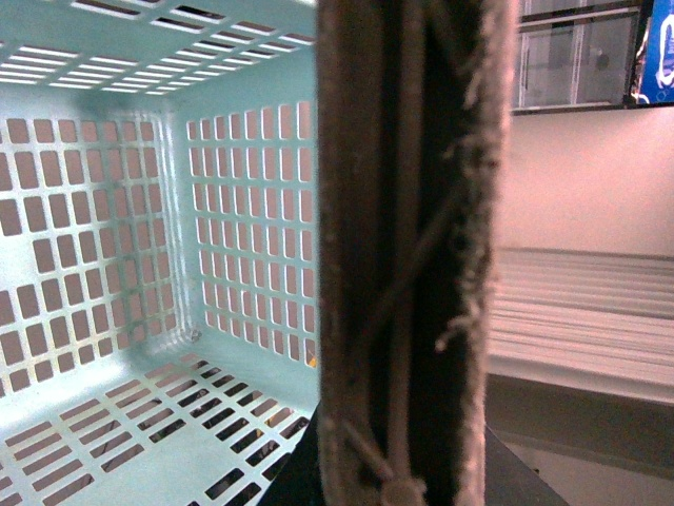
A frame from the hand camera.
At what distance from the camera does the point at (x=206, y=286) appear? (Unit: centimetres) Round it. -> The camera is 35cm from the point at (x=206, y=286).
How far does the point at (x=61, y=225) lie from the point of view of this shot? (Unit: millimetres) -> 274mm.
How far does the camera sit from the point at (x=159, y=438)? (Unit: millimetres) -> 268mm or so.
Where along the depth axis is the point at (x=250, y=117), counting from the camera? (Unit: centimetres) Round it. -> That's 28cm.
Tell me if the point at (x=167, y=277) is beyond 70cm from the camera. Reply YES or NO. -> NO
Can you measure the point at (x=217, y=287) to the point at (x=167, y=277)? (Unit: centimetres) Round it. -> Roughly 4cm in a straight line.
